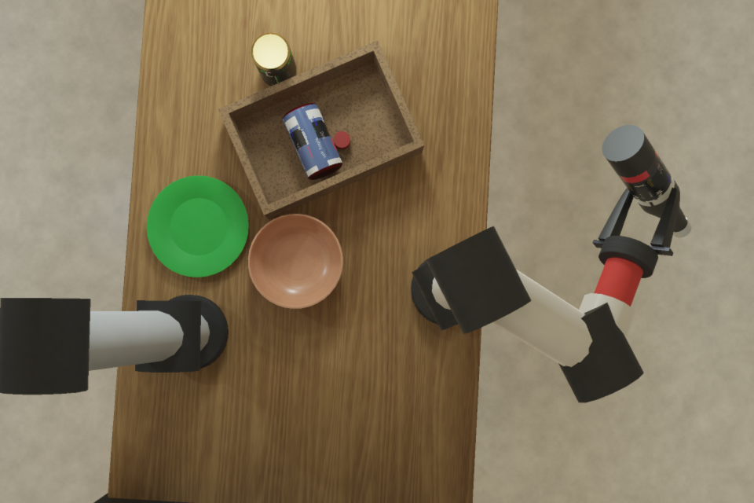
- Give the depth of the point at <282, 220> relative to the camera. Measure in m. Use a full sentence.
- From the lens, the point at <282, 220> is about 1.57 meters away.
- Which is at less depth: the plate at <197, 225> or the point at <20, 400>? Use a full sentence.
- Checking the plate at <197, 225> against the point at <20, 400>, the one with less depth is the plate at <197, 225>.
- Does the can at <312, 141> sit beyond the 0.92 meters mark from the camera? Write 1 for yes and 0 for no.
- 1
